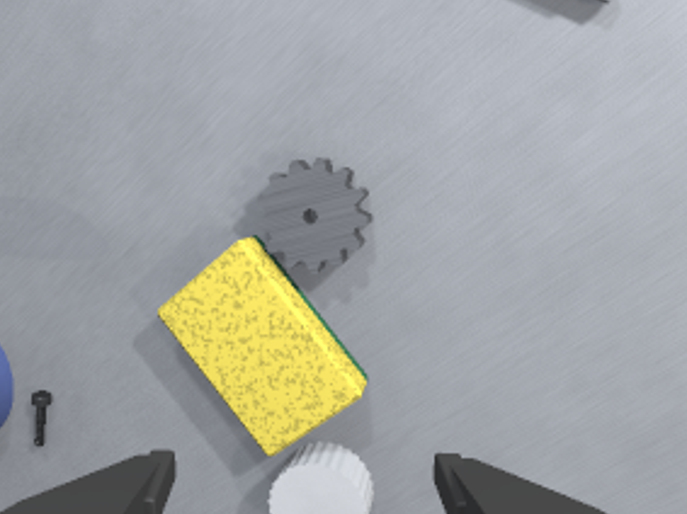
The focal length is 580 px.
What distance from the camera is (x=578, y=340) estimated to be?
27.6 centimetres

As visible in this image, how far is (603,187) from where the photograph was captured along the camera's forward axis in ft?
0.874

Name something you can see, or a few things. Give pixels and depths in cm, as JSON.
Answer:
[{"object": "sponge", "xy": [263, 345], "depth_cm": 27.6}, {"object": "bolt", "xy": [42, 403], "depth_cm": 32.1}, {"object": "cap", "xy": [321, 498], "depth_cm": 28.2}, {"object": "gear", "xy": [297, 214], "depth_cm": 27.3}]

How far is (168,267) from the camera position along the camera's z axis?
306mm

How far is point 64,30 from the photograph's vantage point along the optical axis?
298mm

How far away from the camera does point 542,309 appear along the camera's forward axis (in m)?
0.277

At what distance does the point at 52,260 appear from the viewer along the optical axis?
31.8 cm

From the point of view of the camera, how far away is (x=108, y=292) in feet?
1.032
